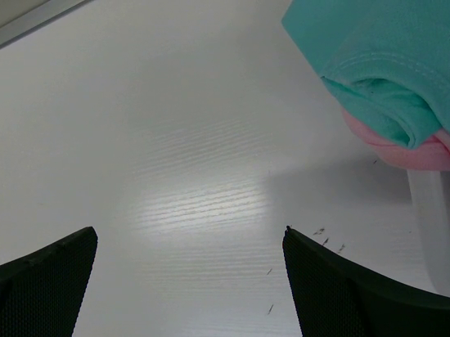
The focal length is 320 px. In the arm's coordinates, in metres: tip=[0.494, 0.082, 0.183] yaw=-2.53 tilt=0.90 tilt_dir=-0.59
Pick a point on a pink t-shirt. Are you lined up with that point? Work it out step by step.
Pink t-shirt: pixel (407, 151)
Going straight down, the gripper lands at: (268, 207)
Gap right in the image ≈ 0.093 m
Gap up in the image ≈ 0.041 m
Image right, in the arm's axes = (cos(yaw), sin(yaw)) = (cos(-2.53), sin(-2.53)) = (-0.819, -0.574)
Image up, in the arm's axes = (-sin(yaw), cos(yaw)) = (0.574, -0.819)
Move = gap right * image right + gap up * image up = 0.093 * (-0.819, -0.574) + 0.041 * (0.574, -0.819) = (-0.053, -0.087) m
Goal = tip + move = (0.494, 0.082) + (-0.053, -0.087) = (0.441, -0.005) m
Length of the move = sqrt((-0.053)^2 + (-0.087)^2) = 0.102 m
Lined up (within 0.02 m)? 0.102 >= 0.02, so no
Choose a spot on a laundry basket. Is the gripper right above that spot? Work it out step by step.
Laundry basket: pixel (431, 229)
Going straight down, the gripper lands at: (268, 207)
Gap right in the image ≈ 0.107 m
Gap up in the image ≈ 0.001 m
Image right, in the arm's axes = (cos(yaw), sin(yaw)) = (cos(-2.53), sin(-2.53)) = (-0.819, -0.574)
Image up, in the arm's axes = (-sin(yaw), cos(yaw)) = (0.574, -0.819)
Move = gap right * image right + gap up * image up = 0.107 * (-0.819, -0.574) + 0.001 * (0.574, -0.819) = (-0.087, -0.062) m
Goal = tip + move = (0.494, 0.082) + (-0.087, -0.062) = (0.407, 0.020) m
Length of the move = sqrt((-0.087)^2 + (-0.062)^2) = 0.107 m
Lined up (within 0.02 m)? 0.107 >= 0.02, so no
